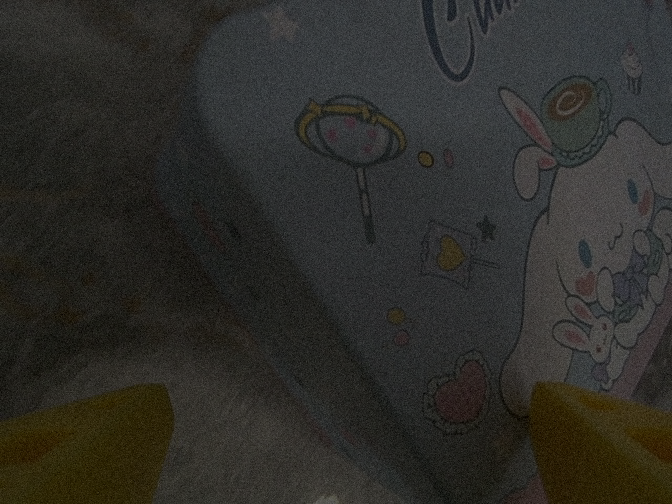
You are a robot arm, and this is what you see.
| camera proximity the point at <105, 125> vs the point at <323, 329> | point at <323, 329> |
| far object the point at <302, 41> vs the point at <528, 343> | point at <528, 343> |
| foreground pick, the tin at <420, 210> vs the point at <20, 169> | tin at <420, 210> |
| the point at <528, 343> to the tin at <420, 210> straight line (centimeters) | 4.2 |
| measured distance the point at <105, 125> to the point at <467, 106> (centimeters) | 9.9 |
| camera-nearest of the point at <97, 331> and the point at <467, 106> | point at <467, 106> |
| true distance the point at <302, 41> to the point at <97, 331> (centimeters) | 9.4 |
